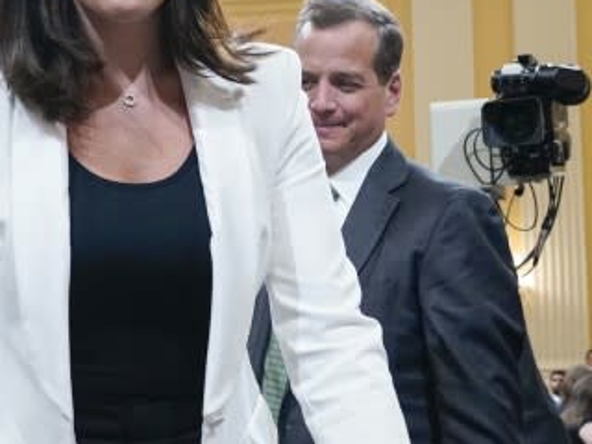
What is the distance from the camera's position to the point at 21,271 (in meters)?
1.14

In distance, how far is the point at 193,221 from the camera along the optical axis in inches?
47.7

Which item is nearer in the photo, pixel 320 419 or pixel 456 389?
pixel 320 419

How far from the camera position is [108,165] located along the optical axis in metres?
1.23

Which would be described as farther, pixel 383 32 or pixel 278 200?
pixel 383 32

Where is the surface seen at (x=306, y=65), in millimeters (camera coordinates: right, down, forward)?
(15, -252, 2160)

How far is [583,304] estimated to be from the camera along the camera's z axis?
38.3 feet

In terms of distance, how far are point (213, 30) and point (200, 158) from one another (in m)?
0.16

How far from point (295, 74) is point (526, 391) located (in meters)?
0.95

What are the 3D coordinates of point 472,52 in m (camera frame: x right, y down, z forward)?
(1.53, -1.48, 12.00)

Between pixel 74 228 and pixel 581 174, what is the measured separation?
11.1 metres

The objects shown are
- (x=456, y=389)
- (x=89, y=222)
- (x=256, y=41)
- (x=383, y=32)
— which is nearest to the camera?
(x=89, y=222)

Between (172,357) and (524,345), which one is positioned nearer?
(172,357)

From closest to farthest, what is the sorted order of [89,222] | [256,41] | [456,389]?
[89,222]
[256,41]
[456,389]

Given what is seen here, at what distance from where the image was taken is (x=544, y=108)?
13.9 ft

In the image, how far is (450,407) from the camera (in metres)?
1.84

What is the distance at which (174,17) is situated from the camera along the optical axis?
1308 mm

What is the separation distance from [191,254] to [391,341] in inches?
29.3

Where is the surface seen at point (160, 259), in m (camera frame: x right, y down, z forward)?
(-0.12, 0.03, 1.19)

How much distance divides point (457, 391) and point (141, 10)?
840 mm

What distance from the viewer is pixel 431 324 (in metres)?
1.88

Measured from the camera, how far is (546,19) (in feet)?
39.4

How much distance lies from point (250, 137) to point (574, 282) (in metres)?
10.7
